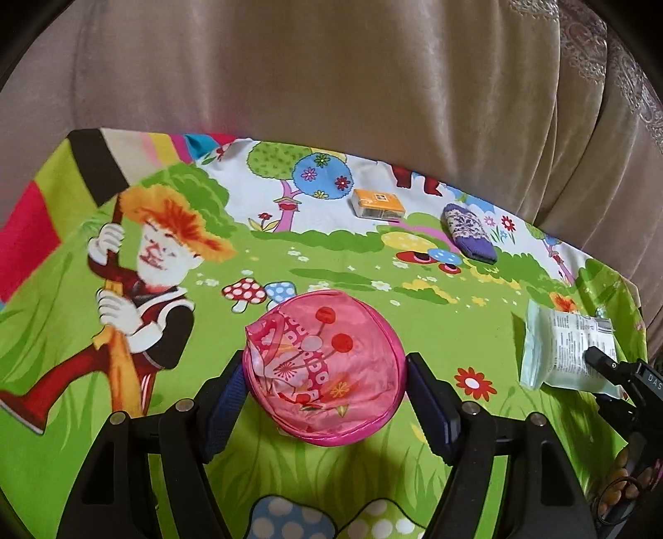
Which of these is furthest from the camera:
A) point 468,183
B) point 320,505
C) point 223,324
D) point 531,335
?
point 468,183

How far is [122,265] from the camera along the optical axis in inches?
5.82

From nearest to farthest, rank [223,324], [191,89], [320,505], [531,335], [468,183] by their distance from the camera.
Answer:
[320,505] < [223,324] < [531,335] < [191,89] < [468,183]

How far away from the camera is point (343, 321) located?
10.7 centimetres

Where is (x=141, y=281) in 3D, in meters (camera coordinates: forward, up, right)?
(0.161, 0.004, -0.145)

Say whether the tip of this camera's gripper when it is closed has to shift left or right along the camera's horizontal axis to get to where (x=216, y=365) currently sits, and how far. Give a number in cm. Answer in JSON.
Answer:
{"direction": "left", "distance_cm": 7.2}

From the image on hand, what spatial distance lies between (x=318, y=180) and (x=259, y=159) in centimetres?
10.6

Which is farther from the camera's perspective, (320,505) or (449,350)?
(449,350)

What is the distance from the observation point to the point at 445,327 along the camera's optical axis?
0.215 meters

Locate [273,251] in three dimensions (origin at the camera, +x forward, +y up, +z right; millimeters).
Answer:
(259, 36, -55)

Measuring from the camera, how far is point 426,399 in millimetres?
80

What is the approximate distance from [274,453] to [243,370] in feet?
0.191

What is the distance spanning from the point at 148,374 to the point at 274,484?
10.3cm

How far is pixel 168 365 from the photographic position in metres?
0.139

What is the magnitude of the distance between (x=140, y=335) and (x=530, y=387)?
0.330 metres

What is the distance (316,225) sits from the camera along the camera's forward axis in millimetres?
324

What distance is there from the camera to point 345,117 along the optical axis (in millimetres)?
336

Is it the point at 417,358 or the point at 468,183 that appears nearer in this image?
the point at 417,358

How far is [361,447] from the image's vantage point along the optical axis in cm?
12.5

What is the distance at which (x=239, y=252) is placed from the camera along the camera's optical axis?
0.247 m

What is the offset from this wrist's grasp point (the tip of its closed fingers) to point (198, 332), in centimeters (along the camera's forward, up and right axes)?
(3.4, 0.1, -9.2)

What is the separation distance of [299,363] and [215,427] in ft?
0.133

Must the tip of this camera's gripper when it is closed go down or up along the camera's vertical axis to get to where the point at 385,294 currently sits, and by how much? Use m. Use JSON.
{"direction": "up", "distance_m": 0.027}

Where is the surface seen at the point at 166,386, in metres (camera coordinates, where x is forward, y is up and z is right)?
(0.127, -0.062, -0.100)

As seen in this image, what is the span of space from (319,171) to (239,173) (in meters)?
0.131

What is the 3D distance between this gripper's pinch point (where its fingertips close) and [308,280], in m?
0.109

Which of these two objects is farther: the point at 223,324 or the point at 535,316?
the point at 535,316
